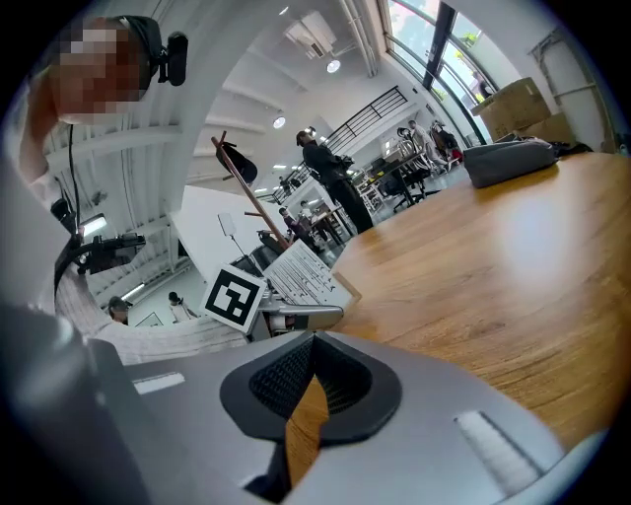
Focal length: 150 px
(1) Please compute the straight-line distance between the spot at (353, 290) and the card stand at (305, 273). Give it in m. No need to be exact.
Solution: Around 0.08 metres, point to point.
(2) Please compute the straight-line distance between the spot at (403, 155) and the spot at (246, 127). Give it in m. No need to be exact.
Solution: Around 4.93 metres, point to point.
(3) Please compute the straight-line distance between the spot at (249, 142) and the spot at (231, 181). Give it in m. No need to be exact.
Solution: Around 1.51 metres, point to point.
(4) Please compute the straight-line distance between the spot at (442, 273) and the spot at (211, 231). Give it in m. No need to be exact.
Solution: Around 3.33 metres, point to point.
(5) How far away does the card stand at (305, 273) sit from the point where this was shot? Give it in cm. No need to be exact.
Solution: It's roughly 25 centimetres from the lens.
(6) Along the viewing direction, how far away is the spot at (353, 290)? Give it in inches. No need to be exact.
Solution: Approximately 9 inches.
